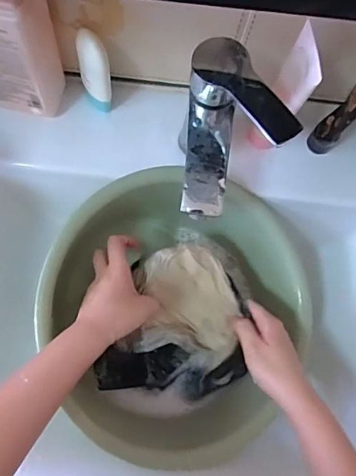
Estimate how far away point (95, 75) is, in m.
0.481
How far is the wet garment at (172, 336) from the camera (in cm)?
51.6
